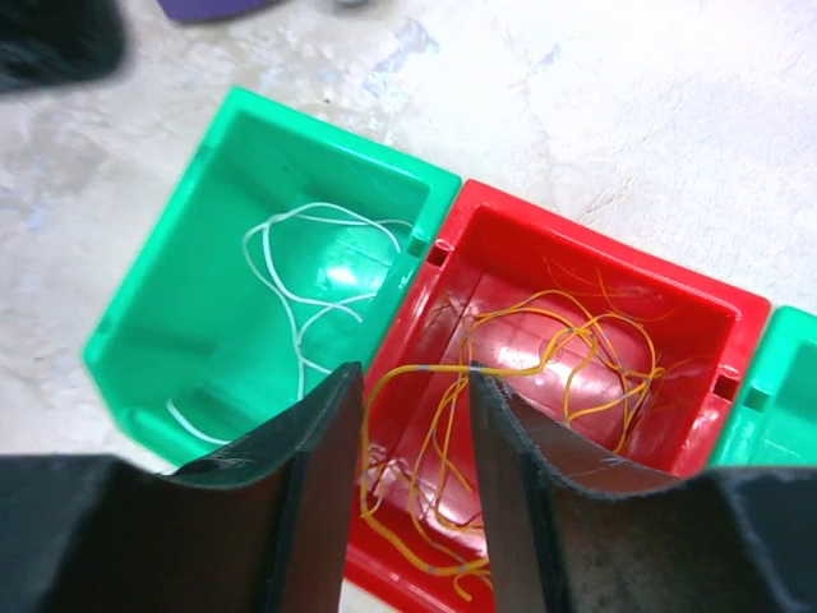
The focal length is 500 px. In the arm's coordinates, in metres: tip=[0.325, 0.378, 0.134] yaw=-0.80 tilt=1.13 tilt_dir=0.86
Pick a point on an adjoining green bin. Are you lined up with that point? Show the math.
Adjoining green bin: at (194, 335)
Going straight down, the gripper lands at: (457, 400)
Gap right in the image ≈ -0.133 m
Gap up in the image ≈ 0.034 m
Image right, in the arm's axes = (cos(yaw), sin(yaw)) = (cos(-0.80), sin(-0.80)) = (0.697, -0.717)
Image up, in the arm's axes = (-sin(yaw), cos(yaw)) = (0.717, 0.697)
Move = gap right · image right + gap up · image up = -0.133 · (0.697, -0.717) + 0.034 · (0.717, 0.697) = (-0.068, 0.119) m
Target = tip + move = (0.325, 0.378) + (-0.068, 0.119) = (0.257, 0.497) m
Distance to move = √((-0.068)² + 0.119²) = 0.137 m
Lined up (within 0.02 m)? 0.137 ≥ 0.02, so no
